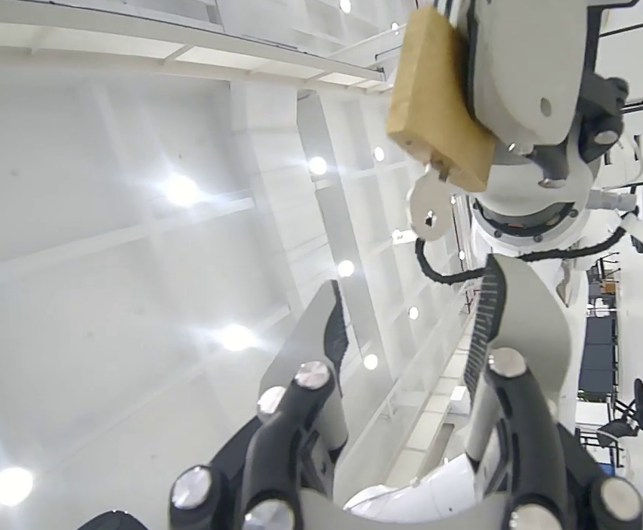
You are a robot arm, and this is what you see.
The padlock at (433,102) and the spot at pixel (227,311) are 3.43 metres apart.
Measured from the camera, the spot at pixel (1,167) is 2.41 metres away.
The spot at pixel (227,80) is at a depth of 3.29 metres.
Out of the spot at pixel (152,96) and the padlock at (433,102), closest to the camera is the padlock at (433,102).
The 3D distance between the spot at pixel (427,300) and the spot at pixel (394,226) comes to 1.41 metres.
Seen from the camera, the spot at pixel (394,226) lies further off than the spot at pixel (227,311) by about 1.83 metres.
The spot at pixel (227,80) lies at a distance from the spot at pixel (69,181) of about 1.47 metres.
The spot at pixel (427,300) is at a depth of 5.71 metres.
